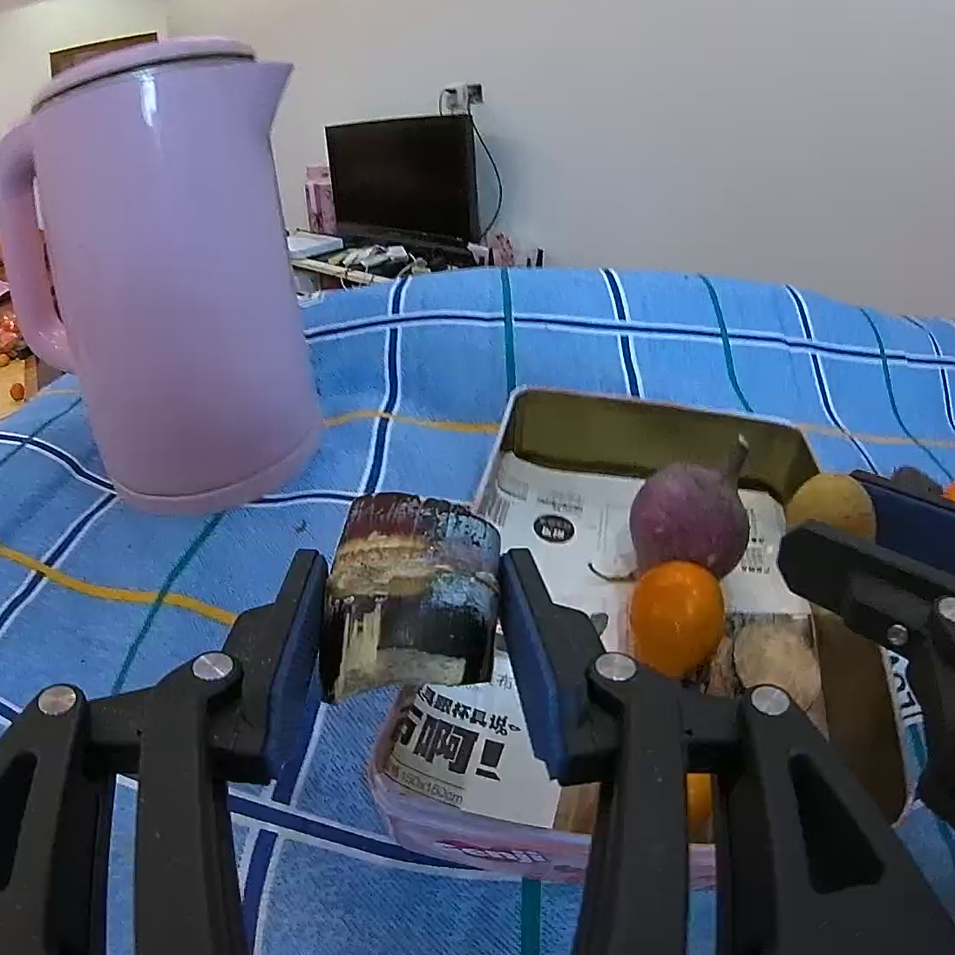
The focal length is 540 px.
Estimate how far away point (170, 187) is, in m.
0.19
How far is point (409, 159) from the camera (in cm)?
173.5
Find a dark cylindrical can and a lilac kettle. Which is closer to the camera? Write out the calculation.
Dark cylindrical can: pixel (411, 593), depth: about 9.7 cm
Lilac kettle: pixel (159, 280), depth: about 20.9 cm
Compare the depths: 9.7 < 20.9
Answer: dark cylindrical can
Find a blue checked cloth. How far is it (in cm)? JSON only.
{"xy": [53, 567], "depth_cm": 21.8}
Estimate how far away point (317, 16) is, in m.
1.92
